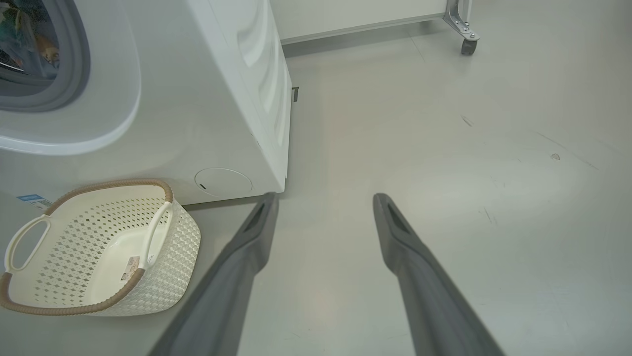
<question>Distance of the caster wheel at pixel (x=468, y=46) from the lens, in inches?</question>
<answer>30</answer>
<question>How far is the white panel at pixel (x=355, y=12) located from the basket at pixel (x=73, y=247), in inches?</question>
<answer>40</answer>
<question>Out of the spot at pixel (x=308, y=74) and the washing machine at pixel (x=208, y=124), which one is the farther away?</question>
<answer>spot at pixel (x=308, y=74)</answer>
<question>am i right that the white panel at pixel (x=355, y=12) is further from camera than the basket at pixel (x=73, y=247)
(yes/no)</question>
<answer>Yes.</answer>
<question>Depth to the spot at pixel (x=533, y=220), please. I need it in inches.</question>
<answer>17</answer>
